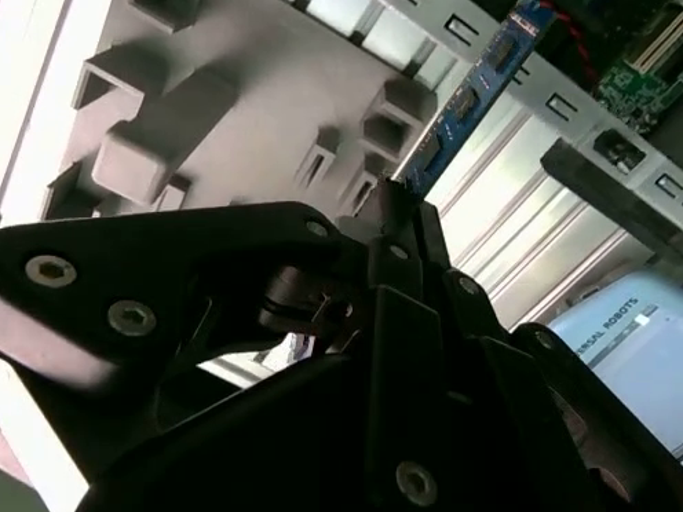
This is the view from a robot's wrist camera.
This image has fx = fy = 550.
For my depth test, please say which of the spot at pixel [26, 498] and the spot at pixel [372, 218] is the farther object.
spot at pixel [26, 498]
For my depth test, please say which of the spot at pixel [298, 61] and the spot at pixel [503, 65] is the farther object.
spot at pixel [298, 61]
For my depth test, please say which of the spot at pixel [529, 414] and the spot at pixel [342, 160] is the farther object.
spot at pixel [342, 160]
i need the depth for the spot at pixel [645, 419]
Give it in cm.
46.2
Distance from the spot at pixel [529, 414] to the spot at pixel [503, 65], in cm?
10.2
How far apart are the spot at pixel [372, 218] and the spot at pixel [26, 498] in real space, point to point, in cm?
225.4
distance from the spot at pixel [298, 61] to the spot at pixel [645, 419], in cm?
41.1
